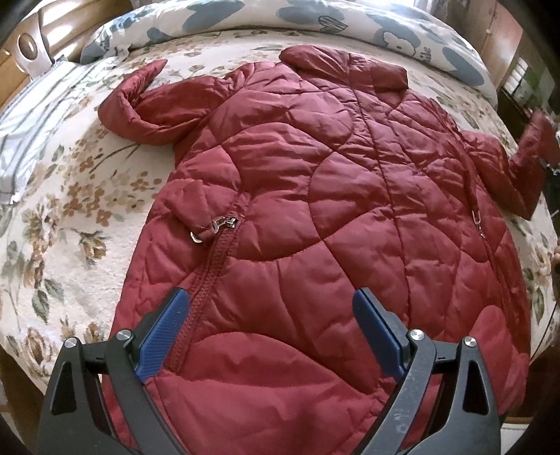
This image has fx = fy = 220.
1. Need depth of the surface at (x=121, y=235) from the camera. [centimetres]
21
2. What's the camera's distance to the surface at (x=396, y=336)? [centimetres]
7
3. Guess how far the surface at (x=430, y=93) is from the lens. [centimetres]
37
4. What is the depth value of the surface at (x=322, y=51)? [centimetres]
29
5. In this image, which is closer: the surface at (x=316, y=251) or the surface at (x=397, y=335)?
surface at (x=397, y=335)
